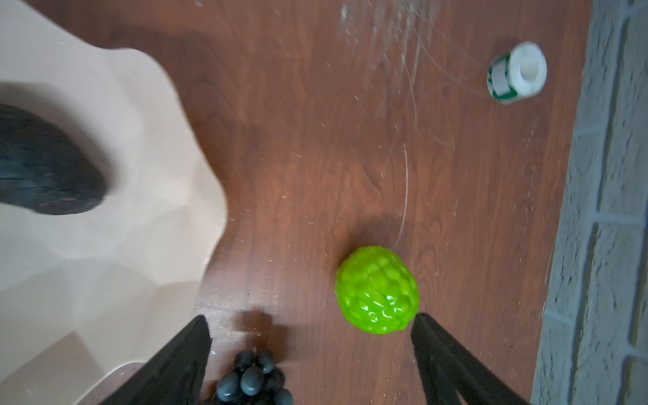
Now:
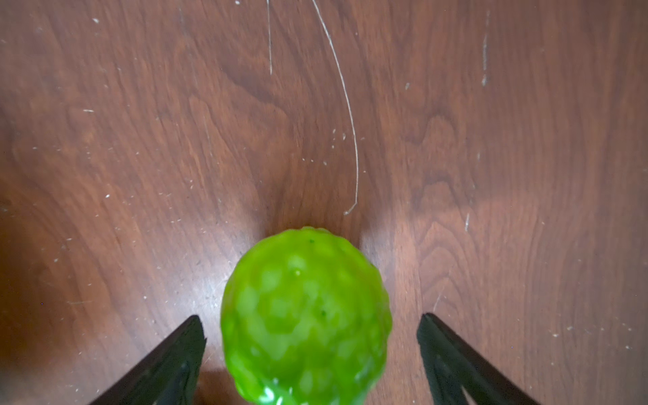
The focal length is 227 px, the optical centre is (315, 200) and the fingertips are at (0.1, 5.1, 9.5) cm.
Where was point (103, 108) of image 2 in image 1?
[306, 158]
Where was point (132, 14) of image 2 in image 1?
[338, 130]
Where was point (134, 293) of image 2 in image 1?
[265, 256]
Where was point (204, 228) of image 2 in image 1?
[322, 232]
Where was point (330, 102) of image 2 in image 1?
[399, 198]
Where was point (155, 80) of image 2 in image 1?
[334, 158]
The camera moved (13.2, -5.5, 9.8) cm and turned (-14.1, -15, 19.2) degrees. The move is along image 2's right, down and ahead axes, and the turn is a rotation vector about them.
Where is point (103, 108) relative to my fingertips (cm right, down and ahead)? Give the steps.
Same point in image 1: (306, 158)
Lens distortion: small
Corrected for the turn = (306, 158) rotated by (14.1, 15, -19.2) degrees = (342, 91)
Parallax in x = 342 − 103 = 239 px
Pixels from centre = 342 − 315 = 27 px
Depth = (focal length × move right − pixels from centre × move ahead) / parallax = (227 × 13.2 − 27 × 9.8) / 239 = (2996.4 − 264.6) / 239 = 2731.8 / 239 = 11.4 cm
Right of the camera ≈ -10.7 cm
Down from the camera ≈ -4.3 cm
Offset = (right, down, depth) − fingertips = (-10.7, -4.3, 11.4) − (0.1, 5.1, 9.5) = (-10.8, -9.4, 1.9) cm
Between the fingers? no
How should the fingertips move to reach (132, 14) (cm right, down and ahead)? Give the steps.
Same point in image 1: (338, 130)
Lens distortion: small
Corrected for the turn = (338, 130) rotated by (14.1, 15, -19.2) degrees = (367, 42)
Parallax in x = 367 − 132 = 235 px
Pixels from centre = 367 − 315 = 52 px
Depth = (focal length × move right − pixels from centre × move ahead) / parallax = (227 × 13.2 − 52 × 9.8) / 235 = (2996.4 − 509.6) / 235 = 2486.8 / 235 = 10.6 cm
Right of the camera ≈ -8.5 cm
Down from the camera ≈ -8.1 cm
Offset = (right, down, depth) − fingertips = (-8.5, -8.1, 10.6) − (0.1, 5.1, 9.5) = (-8.6, -13.2, 1.1) cm
Between the fingers? no
